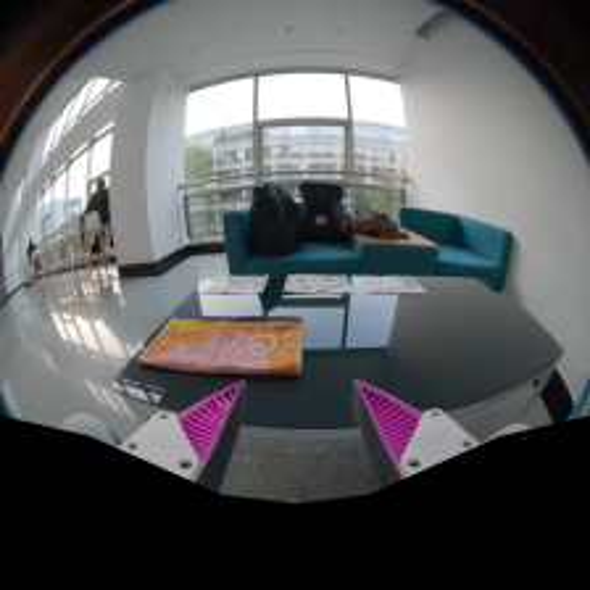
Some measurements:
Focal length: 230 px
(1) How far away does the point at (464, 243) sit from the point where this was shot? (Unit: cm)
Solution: Roughly 142.8 cm.
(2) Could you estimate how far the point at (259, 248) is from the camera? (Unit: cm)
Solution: Roughly 119.7 cm.
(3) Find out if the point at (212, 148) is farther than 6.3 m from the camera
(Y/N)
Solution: N.
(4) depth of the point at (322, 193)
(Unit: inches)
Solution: Roughly 58.3 in.
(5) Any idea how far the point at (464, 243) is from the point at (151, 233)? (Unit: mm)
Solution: Roughly 3226 mm.
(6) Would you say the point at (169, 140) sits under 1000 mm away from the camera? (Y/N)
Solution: N.
